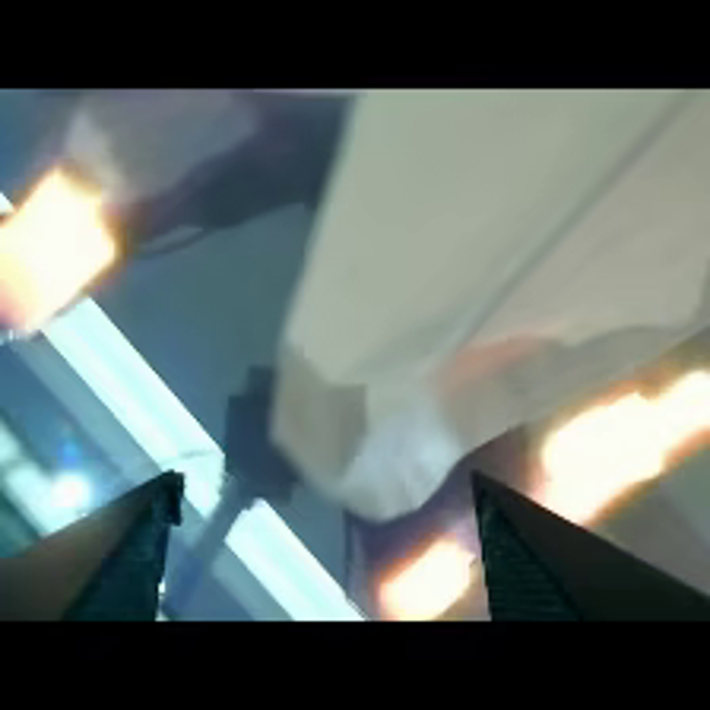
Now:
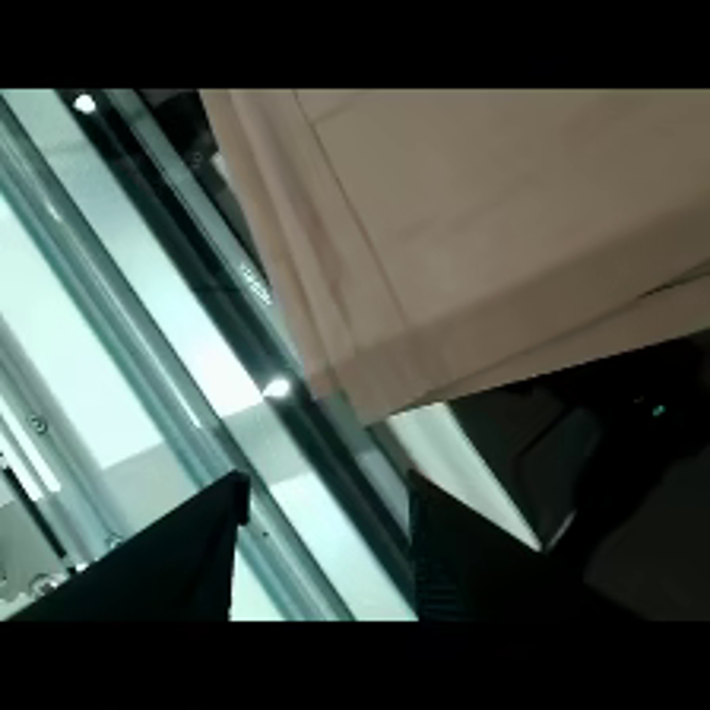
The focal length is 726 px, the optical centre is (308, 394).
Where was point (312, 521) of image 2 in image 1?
out of view
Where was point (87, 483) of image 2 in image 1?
out of view
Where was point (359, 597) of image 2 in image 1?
out of view
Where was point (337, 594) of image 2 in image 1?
out of view
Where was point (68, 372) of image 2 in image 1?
out of view
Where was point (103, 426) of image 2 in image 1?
out of view
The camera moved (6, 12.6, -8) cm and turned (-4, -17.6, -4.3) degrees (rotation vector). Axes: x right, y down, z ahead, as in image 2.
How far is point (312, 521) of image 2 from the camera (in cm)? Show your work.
Match in image 1: out of view, so can't triangulate
Depth ≈ 34.2 cm
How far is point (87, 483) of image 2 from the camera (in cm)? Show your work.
Match in image 1: out of view, so can't triangulate
Depth ≈ 36.3 cm
